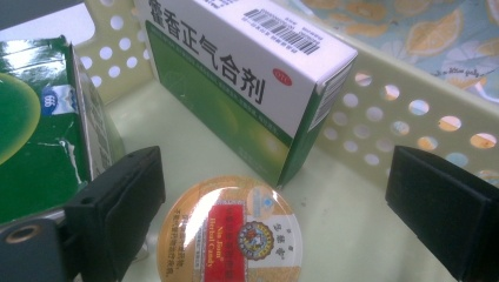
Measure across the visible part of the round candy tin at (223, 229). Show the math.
Physical size ≈ 6.7 cm
Edge pixels: (161, 229), (298, 229)
Size in pixels = 298 − 161 = 137 px
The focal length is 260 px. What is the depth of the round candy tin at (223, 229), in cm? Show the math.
Depth = focal length × physical size ÷ size in pixels = 260 × 6.7 ÷ 137 = 12.7 cm
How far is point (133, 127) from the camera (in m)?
0.187
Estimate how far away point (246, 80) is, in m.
0.121
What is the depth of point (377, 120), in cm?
14.2
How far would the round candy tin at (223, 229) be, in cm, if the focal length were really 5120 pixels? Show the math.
Depth = focal length × physical size ÷ size in pixels = 5120 × 6.7 ÷ 137 = 250.4 cm
